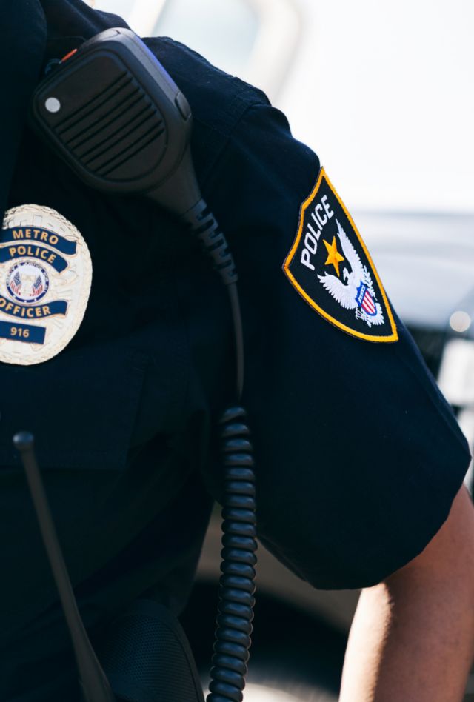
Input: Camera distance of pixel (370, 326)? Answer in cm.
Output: 81.7
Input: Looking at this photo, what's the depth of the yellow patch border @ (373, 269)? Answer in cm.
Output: 84.9
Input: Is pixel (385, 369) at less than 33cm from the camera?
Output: no
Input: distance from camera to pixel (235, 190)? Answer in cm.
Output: 78.5
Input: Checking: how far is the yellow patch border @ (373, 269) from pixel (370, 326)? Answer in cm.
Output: 4.6
